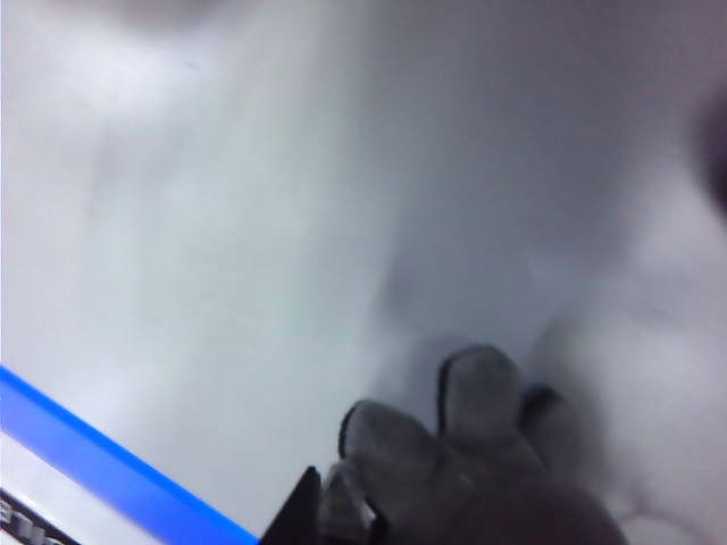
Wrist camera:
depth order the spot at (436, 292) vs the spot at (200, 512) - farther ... The spot at (200, 512)
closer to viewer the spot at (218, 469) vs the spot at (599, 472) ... The spot at (599, 472)
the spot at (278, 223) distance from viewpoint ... 150 millimetres
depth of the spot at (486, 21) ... 115 millimetres
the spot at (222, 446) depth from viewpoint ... 187 millimetres
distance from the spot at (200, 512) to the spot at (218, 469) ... 27 millimetres
